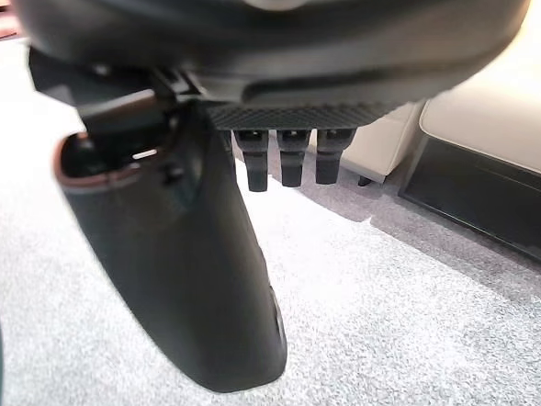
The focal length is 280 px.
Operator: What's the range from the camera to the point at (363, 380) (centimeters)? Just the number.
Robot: 43.0
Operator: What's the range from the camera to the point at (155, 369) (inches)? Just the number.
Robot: 17.2
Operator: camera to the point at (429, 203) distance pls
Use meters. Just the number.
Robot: 0.722
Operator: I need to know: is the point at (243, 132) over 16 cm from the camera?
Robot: no
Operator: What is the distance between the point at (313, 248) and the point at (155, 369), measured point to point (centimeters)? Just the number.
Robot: 38.1
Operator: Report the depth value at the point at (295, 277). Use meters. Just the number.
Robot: 0.570
